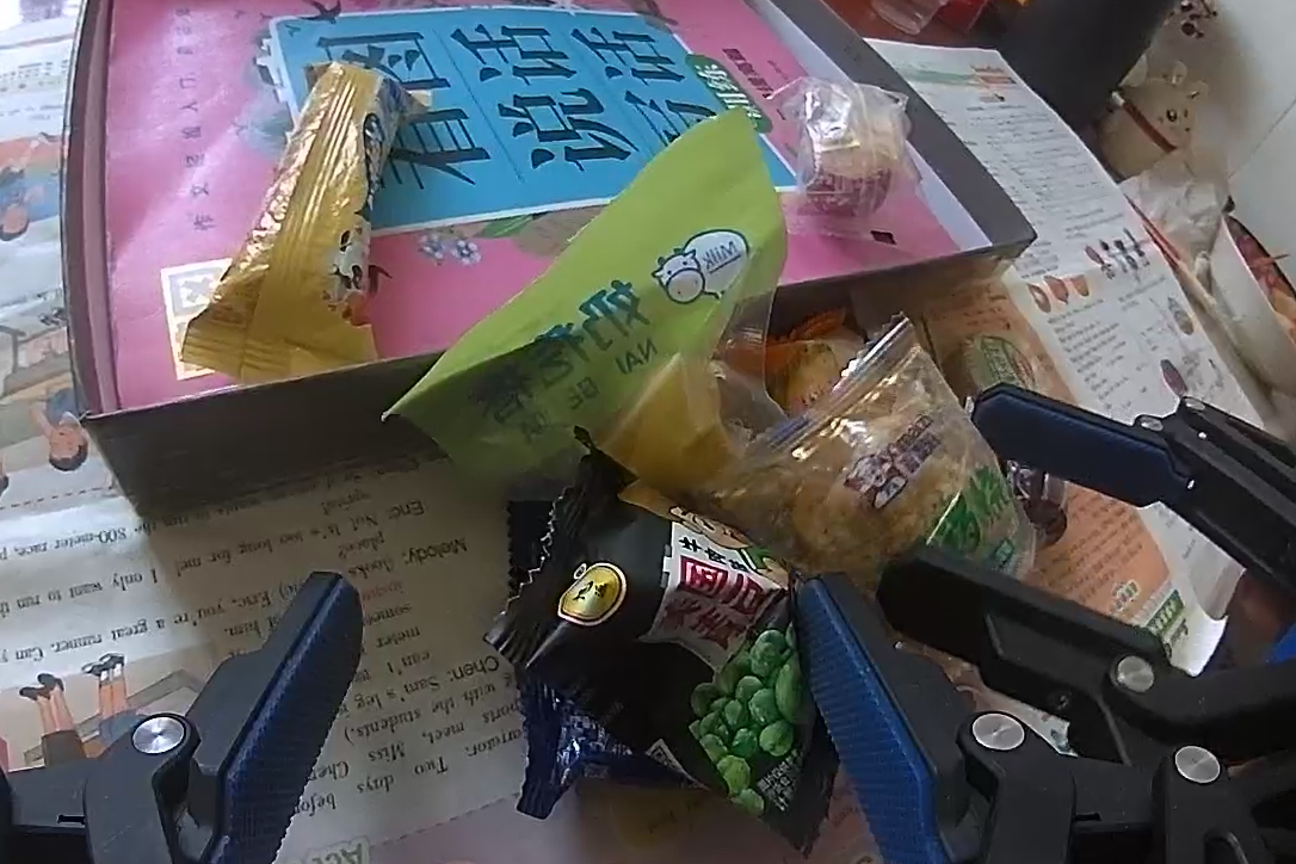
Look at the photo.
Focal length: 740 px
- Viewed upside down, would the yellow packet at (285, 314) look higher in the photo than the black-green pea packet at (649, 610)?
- no
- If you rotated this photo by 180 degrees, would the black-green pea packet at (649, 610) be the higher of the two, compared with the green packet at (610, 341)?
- yes
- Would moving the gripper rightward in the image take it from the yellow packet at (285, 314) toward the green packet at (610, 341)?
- yes
